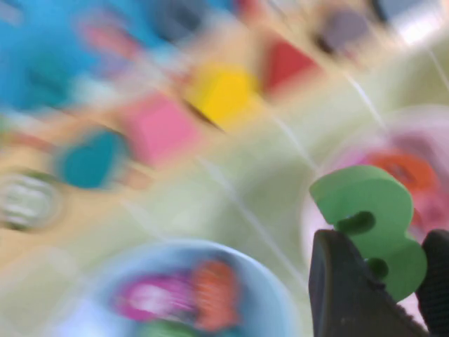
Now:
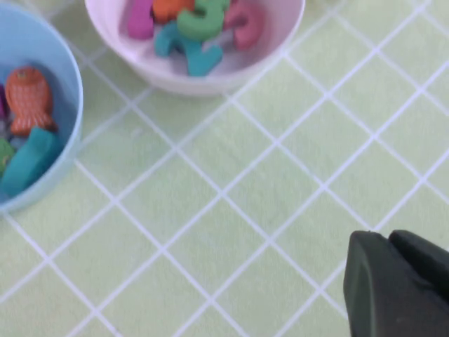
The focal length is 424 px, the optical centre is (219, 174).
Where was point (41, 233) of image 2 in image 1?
out of view
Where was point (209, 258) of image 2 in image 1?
out of view
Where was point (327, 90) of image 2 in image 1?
out of view
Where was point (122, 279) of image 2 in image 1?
out of view
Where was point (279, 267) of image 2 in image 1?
out of view
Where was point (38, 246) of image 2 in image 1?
out of view
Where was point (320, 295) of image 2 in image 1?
out of view
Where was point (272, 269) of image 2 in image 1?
out of view
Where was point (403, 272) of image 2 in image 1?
on the gripper
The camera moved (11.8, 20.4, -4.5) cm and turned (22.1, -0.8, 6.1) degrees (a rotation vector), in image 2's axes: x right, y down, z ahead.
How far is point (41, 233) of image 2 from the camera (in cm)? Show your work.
Same point in image 1: out of view, so can't triangulate
Estimated depth ≈ 26.8 cm
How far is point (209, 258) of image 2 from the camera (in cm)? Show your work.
Same point in image 1: out of view, so can't triangulate
Estimated depth ≈ 27.4 cm
